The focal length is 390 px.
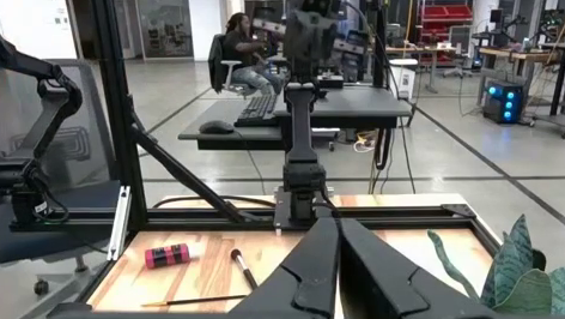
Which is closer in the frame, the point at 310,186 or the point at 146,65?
the point at 310,186

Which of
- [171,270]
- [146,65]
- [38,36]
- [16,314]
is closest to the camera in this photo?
[171,270]

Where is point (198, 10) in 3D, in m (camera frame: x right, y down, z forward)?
(-1.082, -1.921, 5.108)

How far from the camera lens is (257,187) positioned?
10.283 ft

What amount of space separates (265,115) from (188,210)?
2.018ft

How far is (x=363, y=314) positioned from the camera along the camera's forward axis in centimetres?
7.7

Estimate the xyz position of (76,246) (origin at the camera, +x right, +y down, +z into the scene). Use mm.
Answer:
(-731, 309, 1403)

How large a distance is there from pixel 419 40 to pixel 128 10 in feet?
12.613

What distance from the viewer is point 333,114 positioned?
128.5 centimetres

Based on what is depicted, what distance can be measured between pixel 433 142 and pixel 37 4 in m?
4.232

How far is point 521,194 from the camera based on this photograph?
2.887 meters

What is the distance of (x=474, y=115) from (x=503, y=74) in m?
0.610

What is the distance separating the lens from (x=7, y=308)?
1.868m

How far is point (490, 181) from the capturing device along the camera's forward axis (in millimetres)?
3116

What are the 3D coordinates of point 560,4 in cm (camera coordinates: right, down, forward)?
(330.7, -184.1, 446.6)

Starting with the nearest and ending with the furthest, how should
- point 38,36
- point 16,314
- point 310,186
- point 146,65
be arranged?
point 310,186
point 16,314
point 38,36
point 146,65

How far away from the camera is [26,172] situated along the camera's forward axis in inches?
31.84

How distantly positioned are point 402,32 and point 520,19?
55.95 inches

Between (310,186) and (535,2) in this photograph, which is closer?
(310,186)

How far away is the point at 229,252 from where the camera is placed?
772 mm

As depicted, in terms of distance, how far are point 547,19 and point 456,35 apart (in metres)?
1.020

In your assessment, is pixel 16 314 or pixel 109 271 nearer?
pixel 109 271

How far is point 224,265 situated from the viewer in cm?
73.2
